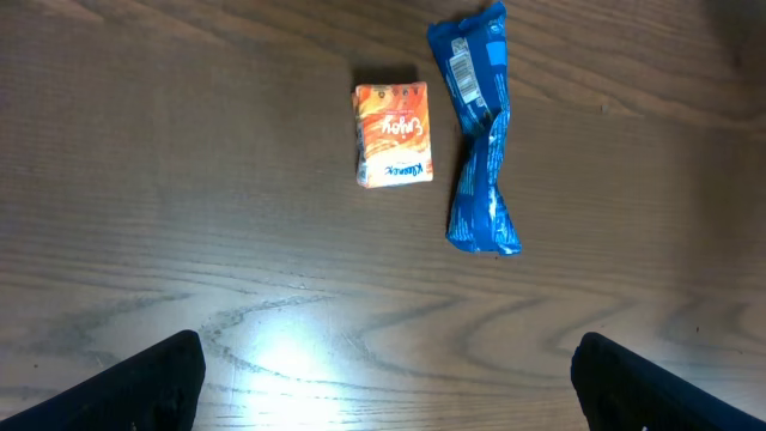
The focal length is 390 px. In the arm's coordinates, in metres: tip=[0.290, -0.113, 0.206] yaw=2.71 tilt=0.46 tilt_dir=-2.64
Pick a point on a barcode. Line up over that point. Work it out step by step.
Barcode: at (461, 65)
Spot straight below the gripper: (306, 234)
Gap right in the image ≈ 0.112 m
Gap up in the image ≈ 0.129 m
Image right, in the arm's axes = (cos(yaw), sin(yaw)) = (cos(2.71), sin(2.71)) = (-0.908, 0.418)
Image up, in the arm's axes = (-sin(yaw), cos(yaw)) = (-0.418, -0.908)
Move = gap right · image right + gap up · image up = 0.112 · (-0.908, 0.418) + 0.129 · (-0.418, -0.908) = (-0.156, -0.070) m
New position = tip + move = (0.290, -0.113) + (-0.156, -0.070) = (0.134, -0.183) m
Length of the move = √((-0.156)² + (-0.070)²) = 0.171 m
Lined up before the move (within 0.02 m)? 0.171 ≥ 0.02, so no
